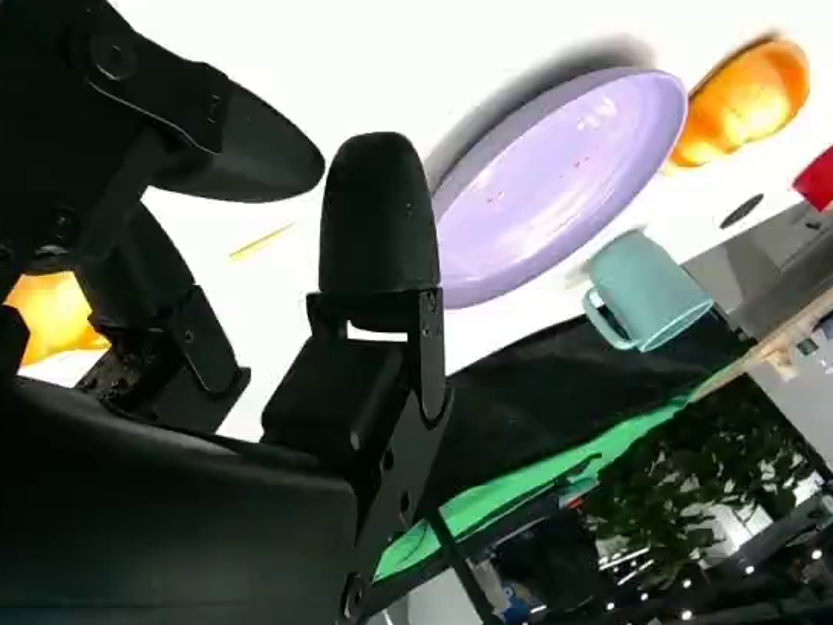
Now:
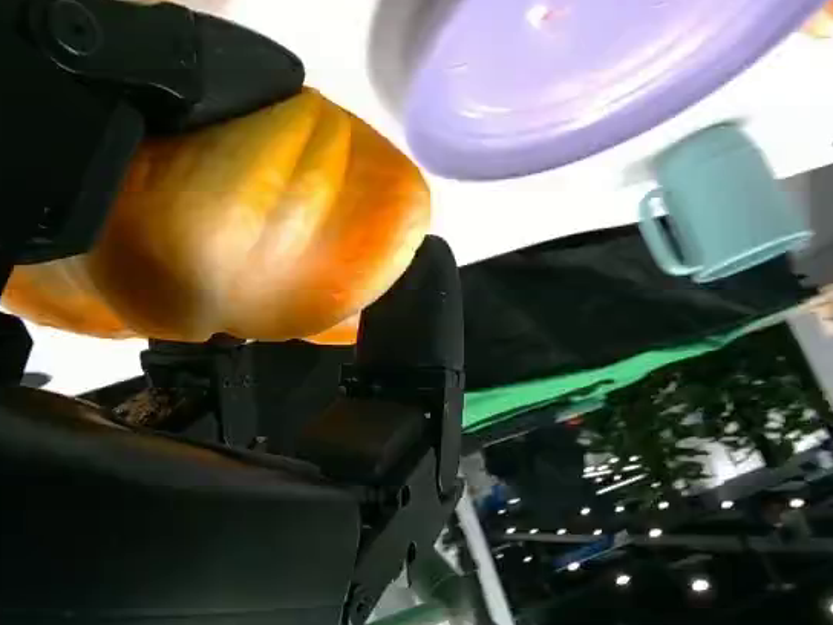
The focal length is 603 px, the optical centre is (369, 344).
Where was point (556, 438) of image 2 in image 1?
[564, 532]
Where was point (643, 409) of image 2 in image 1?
[640, 484]
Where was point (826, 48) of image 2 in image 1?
[680, 180]
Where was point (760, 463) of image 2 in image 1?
[767, 518]
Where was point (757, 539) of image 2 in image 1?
[790, 602]
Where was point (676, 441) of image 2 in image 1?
[679, 511]
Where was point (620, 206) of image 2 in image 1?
[568, 305]
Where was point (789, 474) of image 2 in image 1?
[800, 525]
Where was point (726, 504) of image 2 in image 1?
[748, 570]
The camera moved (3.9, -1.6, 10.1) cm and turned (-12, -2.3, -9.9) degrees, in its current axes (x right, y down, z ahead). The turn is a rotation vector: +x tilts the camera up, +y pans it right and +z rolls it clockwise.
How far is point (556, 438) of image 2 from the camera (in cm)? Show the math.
Match in image 1: (564, 532)
Lens distortion: small
Without the rotation = (564, 532) rotated by (12, 2.3, 9.9) degrees = (558, 433)
Parallax in y = 433 − 438 = -5 px, too small to triangulate
Estimated depth ≈ 347.2 cm
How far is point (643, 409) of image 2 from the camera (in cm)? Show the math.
Match in image 1: (640, 484)
Lens distortion: small
Without the rotation = (640, 484) rotated by (12, 2.3, 9.9) degrees = (643, 403)
Parallax in y = 403 − 409 = -6 px, too small to triangulate
Estimated depth ≈ 384.9 cm
